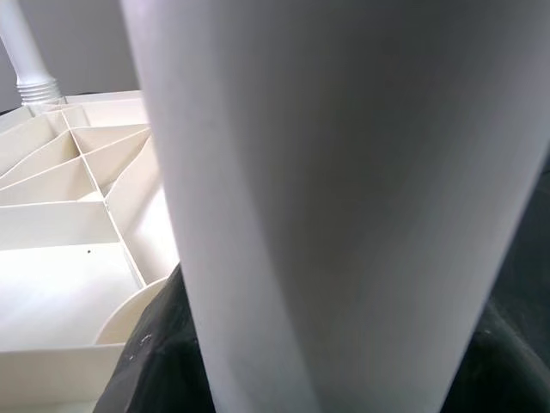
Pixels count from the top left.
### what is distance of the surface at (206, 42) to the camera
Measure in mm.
46 millimetres from the camera.

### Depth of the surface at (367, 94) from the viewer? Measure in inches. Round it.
I'd estimate 2 inches.

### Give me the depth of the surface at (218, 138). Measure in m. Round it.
Somewhere near 0.05 metres.

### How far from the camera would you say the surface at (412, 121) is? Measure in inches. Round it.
Around 2 inches.

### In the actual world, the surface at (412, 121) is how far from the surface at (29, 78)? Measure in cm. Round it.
It's about 56 centimetres.

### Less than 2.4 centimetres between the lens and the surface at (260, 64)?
No.

